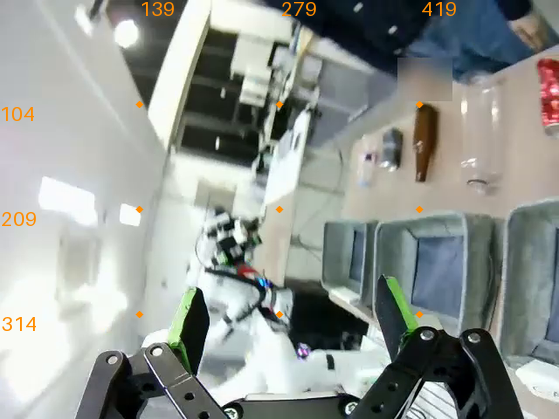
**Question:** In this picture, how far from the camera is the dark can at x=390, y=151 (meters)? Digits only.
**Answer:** 0.84

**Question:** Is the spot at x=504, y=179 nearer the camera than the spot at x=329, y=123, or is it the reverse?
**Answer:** spot at x=504, y=179

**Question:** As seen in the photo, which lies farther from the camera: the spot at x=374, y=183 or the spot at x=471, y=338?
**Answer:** spot at x=374, y=183

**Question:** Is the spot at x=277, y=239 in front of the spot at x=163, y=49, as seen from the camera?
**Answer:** yes

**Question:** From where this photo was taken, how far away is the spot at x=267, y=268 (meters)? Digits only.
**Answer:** 2.43

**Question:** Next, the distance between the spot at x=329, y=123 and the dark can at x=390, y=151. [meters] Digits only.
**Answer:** 3.34

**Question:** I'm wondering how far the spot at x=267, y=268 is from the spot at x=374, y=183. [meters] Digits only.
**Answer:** 1.58

